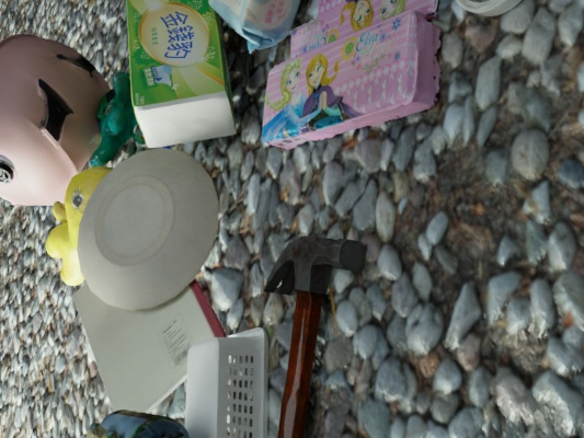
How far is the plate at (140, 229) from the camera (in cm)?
112.4
